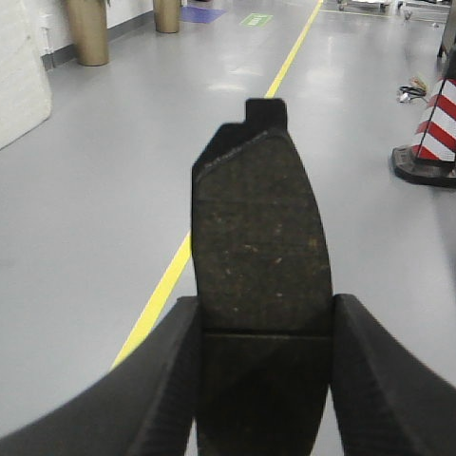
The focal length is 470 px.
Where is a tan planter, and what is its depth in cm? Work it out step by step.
Location: (86, 13)
Edge pixels: (71, 33), (106, 31)
Size in the image = √((106 − 71)² + (33 − 31)²) = 35 px
Actual size ≈ 25.6 cm
Depth = focal length × actual size ÷ size in the image = 470 × 25.6 ÷ 35 = 343.8 cm
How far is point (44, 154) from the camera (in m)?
2.41
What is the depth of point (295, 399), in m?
0.13
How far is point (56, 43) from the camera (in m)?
3.57
